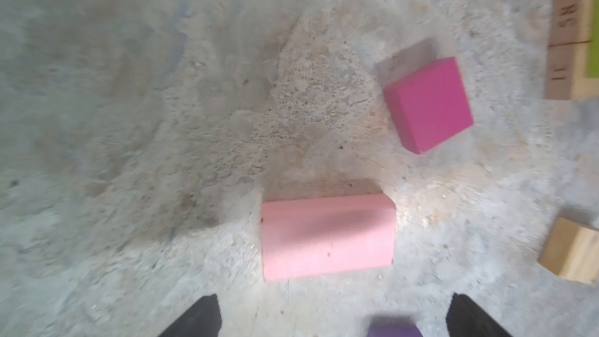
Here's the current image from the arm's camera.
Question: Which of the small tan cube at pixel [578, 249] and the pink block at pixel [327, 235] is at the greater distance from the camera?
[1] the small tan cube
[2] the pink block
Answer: [1]

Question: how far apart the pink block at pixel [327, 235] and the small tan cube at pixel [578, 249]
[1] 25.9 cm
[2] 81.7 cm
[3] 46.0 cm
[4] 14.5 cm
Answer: [4]

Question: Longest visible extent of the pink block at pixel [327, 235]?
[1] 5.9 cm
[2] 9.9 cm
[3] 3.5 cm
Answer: [1]

